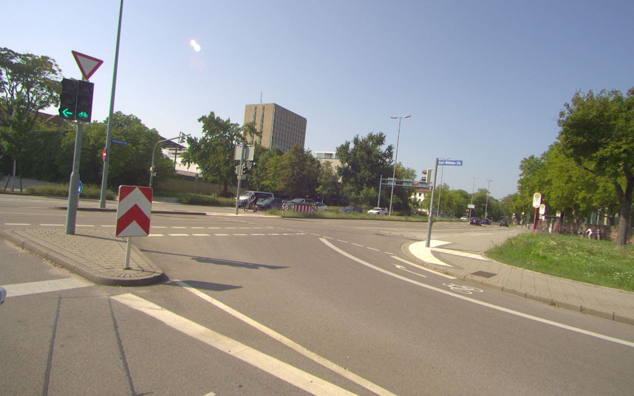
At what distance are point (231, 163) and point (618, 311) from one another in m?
45.5

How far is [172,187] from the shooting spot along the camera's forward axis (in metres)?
52.9

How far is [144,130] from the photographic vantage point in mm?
33954

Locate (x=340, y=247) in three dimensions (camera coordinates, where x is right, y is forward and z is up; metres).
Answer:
(0.78, 11.28, -1.62)

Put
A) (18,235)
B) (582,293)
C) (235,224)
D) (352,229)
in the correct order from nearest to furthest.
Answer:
(18,235), (582,293), (235,224), (352,229)

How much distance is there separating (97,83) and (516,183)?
6485 cm

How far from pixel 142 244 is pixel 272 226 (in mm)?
7970

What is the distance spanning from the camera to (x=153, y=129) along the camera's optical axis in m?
37.6

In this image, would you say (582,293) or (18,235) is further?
(582,293)

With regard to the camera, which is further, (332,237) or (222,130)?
(222,130)

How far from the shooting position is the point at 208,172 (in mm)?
46304

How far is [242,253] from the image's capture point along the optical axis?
27.8 feet

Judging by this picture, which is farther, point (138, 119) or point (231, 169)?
point (231, 169)

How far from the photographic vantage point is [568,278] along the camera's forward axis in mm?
9472

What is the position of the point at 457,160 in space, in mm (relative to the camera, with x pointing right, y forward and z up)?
(5512, 13183, 1413)

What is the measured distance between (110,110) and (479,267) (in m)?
16.8

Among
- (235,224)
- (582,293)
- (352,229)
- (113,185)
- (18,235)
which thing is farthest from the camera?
(113,185)

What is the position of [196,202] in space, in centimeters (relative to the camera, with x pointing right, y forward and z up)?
(-1205, 3392, -43)

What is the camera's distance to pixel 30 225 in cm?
884

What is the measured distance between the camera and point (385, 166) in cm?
7924

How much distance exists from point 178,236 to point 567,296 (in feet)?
32.8

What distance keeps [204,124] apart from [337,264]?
42967 mm

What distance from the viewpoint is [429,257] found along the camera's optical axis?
11.5m
